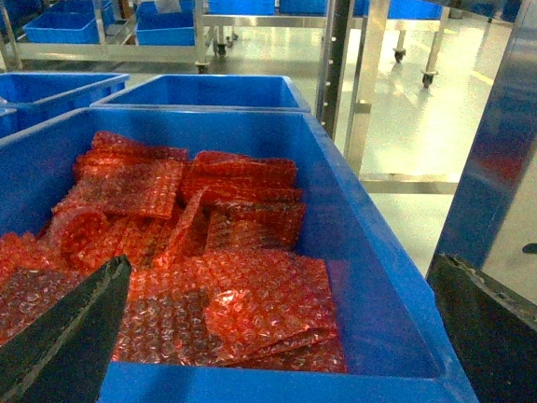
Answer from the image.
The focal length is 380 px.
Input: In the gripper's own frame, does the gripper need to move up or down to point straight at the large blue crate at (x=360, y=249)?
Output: down
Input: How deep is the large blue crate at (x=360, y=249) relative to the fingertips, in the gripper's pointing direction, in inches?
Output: around 4.1 in
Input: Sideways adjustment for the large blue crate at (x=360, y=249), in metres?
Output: 0.060 m right
